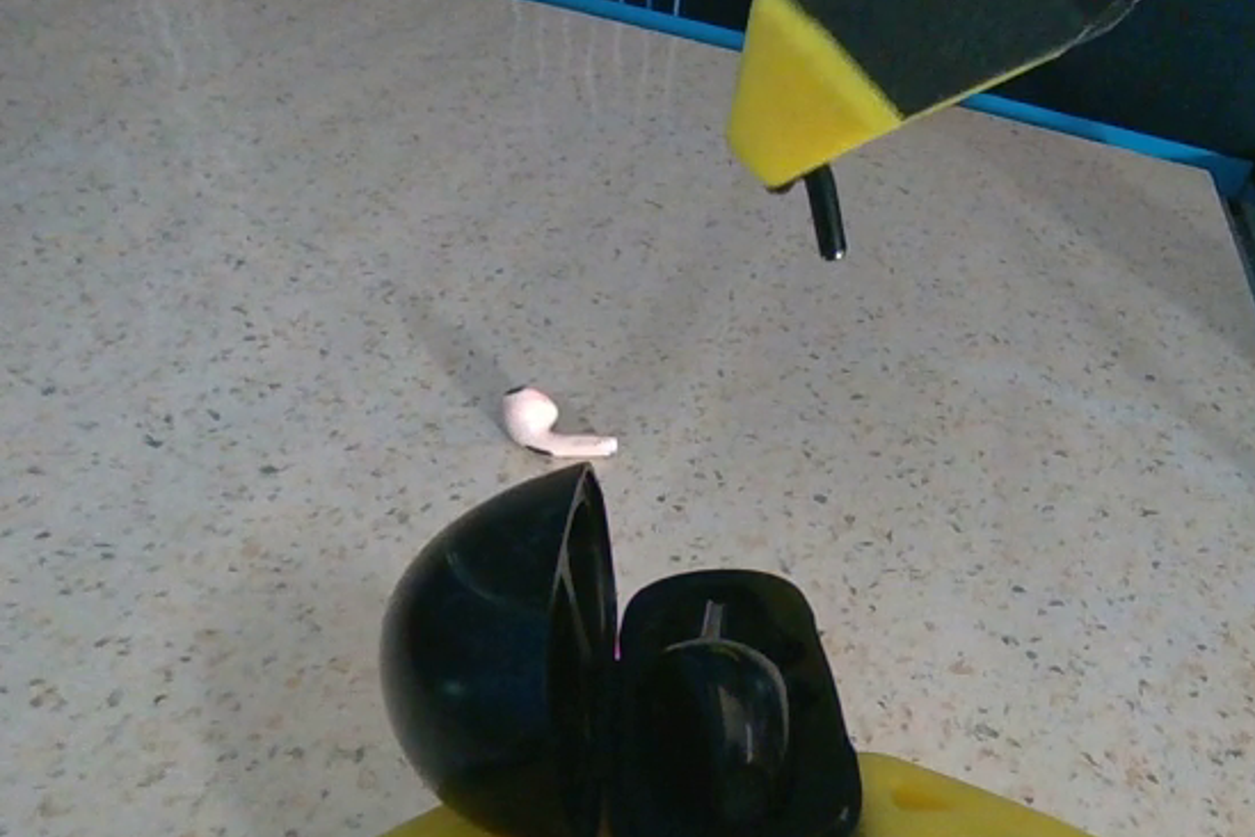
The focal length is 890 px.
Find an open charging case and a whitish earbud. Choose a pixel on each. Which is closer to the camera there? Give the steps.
Open charging case: at (721, 730), depth ≈ 6.5 cm
Whitish earbud: at (533, 417), depth ≈ 23.9 cm
Comparison: 6.5 < 23.9
Closer: open charging case
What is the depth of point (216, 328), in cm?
26.3
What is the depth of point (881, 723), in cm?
19.8
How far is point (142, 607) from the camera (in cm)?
19.2
